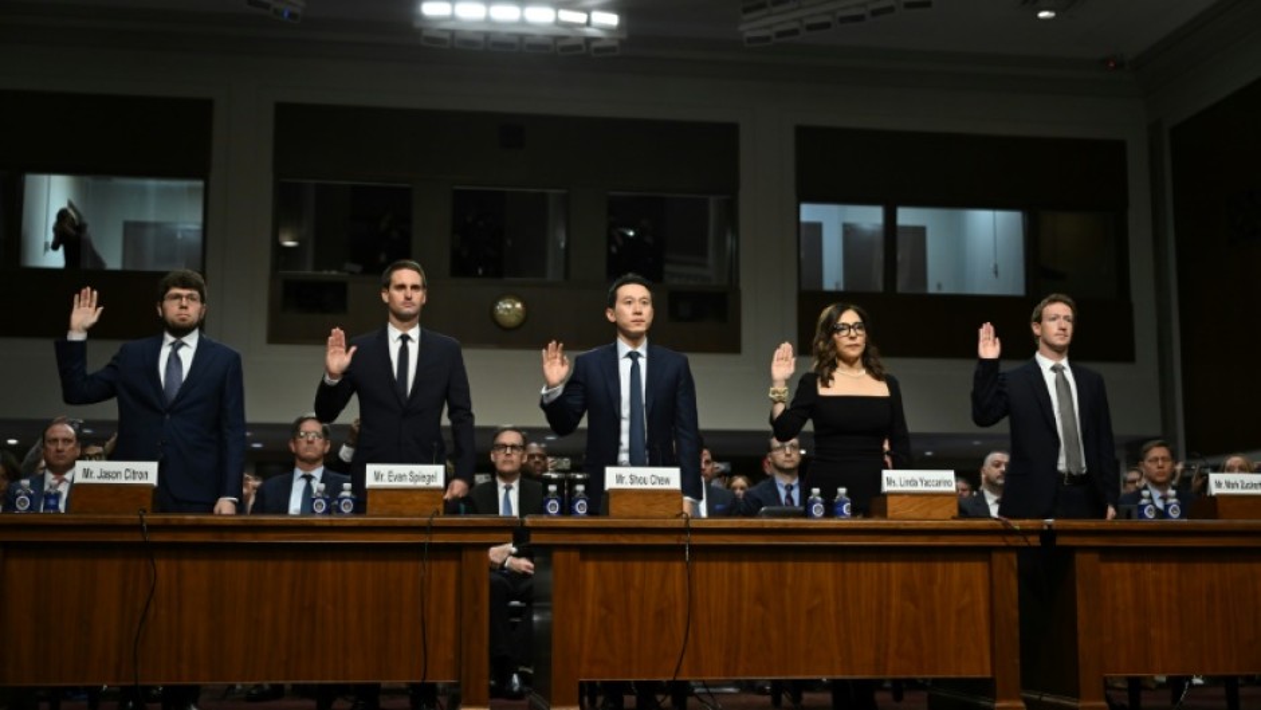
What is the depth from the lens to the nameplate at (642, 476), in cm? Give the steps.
Opposite edges: (604, 478), (681, 478)
True size parallel to the image plane ≈ 22.9 cm
Apparent size = 681 − 604 = 77 px
Focal length ≈ 1360 px
Distance from the camera = focal length × true size ÷ apparent size = 1360 × 22.9 ÷ 77 = 404.5 cm
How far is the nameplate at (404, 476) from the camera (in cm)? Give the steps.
Opposite edges: (365, 475), (445, 477)
True size parallel to the image plane ≈ 23.6 cm
Apparent size = √((445 − 365)² + (477 − 475)²) = 80 px
Distance from the camera = focal length × true size ÷ apparent size = 1360 × 23.6 ÷ 80 = 401.2 cm
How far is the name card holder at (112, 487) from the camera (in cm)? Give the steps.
Opposite edges: (70, 486), (156, 488)
True size parallel to the image plane ≈ 24.8 cm
Apparent size = √((156 − 70)² + (488 − 486)²) = 86 px
Distance from the camera = focal length × true size ÷ apparent size = 1360 × 24.8 ÷ 86 = 392.2 cm
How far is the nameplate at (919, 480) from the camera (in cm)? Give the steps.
Opposite edges: (881, 481), (956, 481)
True size parallel to the image plane ≈ 23.2 cm
Apparent size = 956 − 881 = 75 px
Distance from the camera = focal length × true size ÷ apparent size = 1360 × 23.2 ÷ 75 = 420.7 cm
